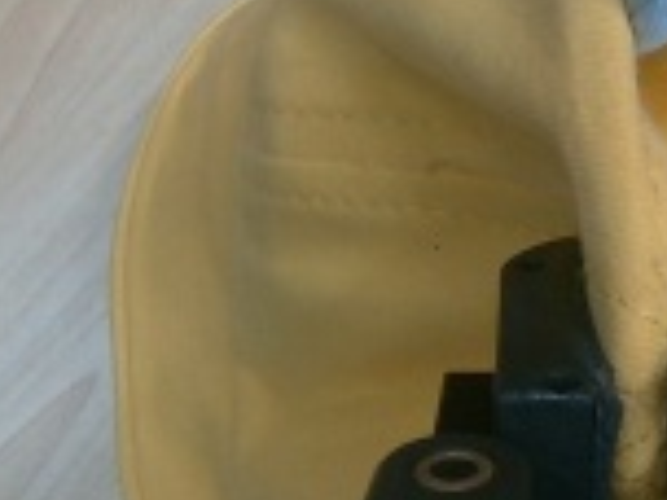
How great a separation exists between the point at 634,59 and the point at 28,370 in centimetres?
20.6

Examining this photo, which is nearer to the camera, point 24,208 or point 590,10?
point 590,10

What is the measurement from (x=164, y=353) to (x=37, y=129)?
7.4 cm

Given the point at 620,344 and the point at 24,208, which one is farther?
the point at 24,208

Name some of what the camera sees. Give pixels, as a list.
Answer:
- hat (480, 203)

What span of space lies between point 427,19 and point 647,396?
1.98 inches

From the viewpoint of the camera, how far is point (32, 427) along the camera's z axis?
0.843 ft

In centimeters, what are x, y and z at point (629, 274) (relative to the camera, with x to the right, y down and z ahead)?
(2.7, 0.2, 8.3)

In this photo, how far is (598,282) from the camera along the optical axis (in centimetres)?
8.5

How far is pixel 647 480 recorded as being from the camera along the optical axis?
8.1 centimetres

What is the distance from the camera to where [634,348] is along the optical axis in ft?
0.271

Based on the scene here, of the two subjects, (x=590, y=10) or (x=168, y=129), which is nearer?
(x=590, y=10)

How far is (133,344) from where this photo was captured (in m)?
0.237

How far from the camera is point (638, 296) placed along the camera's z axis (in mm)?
83

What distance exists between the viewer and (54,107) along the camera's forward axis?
10.52 inches

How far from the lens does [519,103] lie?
0.095 m

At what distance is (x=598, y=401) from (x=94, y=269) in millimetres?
199

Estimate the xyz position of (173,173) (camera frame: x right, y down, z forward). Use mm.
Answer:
(-36, -18, 241)
